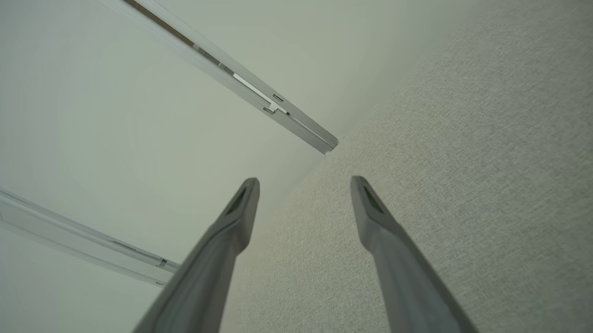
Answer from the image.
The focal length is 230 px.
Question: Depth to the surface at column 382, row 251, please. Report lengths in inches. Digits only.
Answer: 3.0

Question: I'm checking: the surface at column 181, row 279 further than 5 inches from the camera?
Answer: no

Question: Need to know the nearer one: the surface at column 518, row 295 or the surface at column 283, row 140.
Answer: surface at column 518, row 295

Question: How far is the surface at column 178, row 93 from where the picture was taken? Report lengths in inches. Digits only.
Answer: 27.6

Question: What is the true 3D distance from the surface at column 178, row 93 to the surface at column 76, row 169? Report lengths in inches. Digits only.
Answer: 22.4

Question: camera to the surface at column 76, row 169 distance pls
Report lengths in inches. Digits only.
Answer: 33.9

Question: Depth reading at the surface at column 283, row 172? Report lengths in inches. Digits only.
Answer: 33.5

